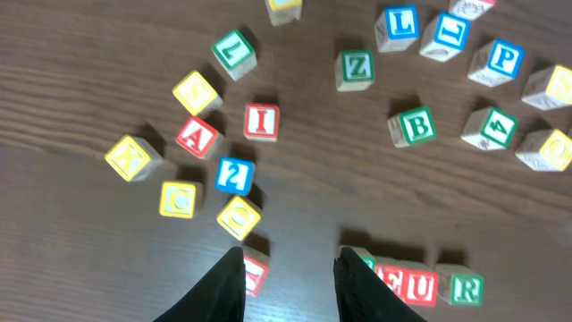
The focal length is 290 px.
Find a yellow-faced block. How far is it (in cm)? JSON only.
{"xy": [239, 216], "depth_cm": 26.2}
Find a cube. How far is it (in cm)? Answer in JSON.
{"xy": [134, 159], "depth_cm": 25.8}
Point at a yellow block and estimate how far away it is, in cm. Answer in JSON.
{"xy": [195, 94], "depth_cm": 26.2}
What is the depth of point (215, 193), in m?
0.291
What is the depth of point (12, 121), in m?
0.285
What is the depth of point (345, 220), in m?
0.295
